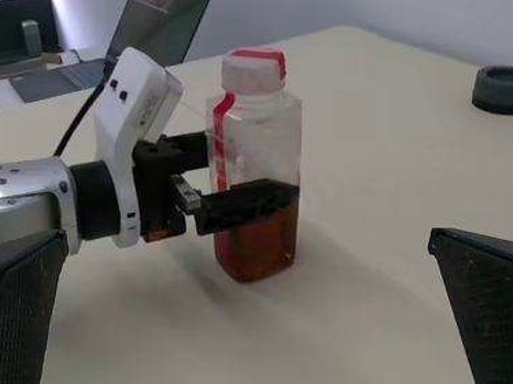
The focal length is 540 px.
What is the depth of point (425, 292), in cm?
36.5
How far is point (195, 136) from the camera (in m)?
0.36
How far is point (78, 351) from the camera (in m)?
0.34
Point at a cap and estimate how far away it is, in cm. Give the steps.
Location: (254, 72)
Edge pixels: (222, 71), (285, 71)
Apparent size = 285 − 222 = 63 px
True size ≈ 3.8 cm
Distance = focal length × true size ÷ apparent size = 540 × 3.8 ÷ 63 = 32.6 cm
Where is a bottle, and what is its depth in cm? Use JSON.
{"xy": [254, 121], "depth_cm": 32.8}
